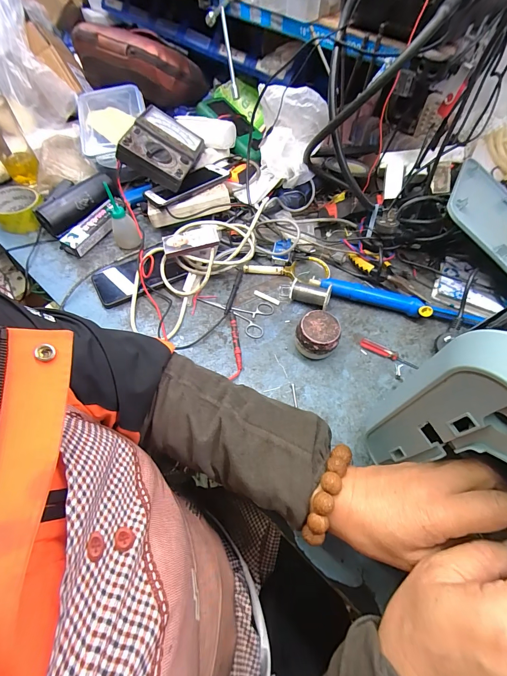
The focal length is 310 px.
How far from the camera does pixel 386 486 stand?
10.33 inches

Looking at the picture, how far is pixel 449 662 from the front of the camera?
18.0cm

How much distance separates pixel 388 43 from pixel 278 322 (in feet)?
1.385

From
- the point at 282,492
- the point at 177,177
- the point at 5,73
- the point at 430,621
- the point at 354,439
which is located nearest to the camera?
the point at 430,621

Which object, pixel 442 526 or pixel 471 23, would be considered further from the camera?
pixel 471 23

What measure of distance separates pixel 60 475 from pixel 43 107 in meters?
0.773

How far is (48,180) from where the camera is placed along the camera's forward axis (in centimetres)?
60.4

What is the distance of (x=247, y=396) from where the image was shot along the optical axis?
0.343 m

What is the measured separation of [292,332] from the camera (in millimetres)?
498

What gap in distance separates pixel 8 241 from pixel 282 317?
0.519 meters

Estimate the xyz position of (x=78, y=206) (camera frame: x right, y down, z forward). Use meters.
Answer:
(-0.324, -0.243, 0.571)

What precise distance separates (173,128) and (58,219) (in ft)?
0.910

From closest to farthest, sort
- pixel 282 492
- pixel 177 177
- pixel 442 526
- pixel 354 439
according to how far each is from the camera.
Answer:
pixel 442 526, pixel 282 492, pixel 354 439, pixel 177 177

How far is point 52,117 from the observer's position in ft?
2.132

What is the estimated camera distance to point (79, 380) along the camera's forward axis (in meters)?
0.272

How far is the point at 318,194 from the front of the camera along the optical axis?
0.680 meters

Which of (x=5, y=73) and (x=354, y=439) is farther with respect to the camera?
(x=5, y=73)

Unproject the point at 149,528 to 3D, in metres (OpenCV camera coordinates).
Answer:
(-0.085, 0.156, 0.252)

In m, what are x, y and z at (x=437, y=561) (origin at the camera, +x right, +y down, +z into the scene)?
(0.131, 0.159, 0.220)

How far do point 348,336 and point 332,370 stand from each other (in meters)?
0.069

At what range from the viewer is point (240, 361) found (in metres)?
0.457

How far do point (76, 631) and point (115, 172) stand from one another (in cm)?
67.7

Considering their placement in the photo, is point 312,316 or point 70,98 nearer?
point 312,316
